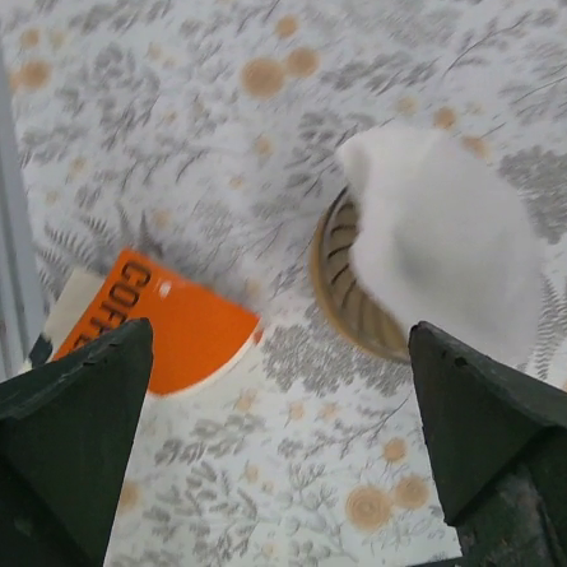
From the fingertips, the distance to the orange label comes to 10.2 inches.
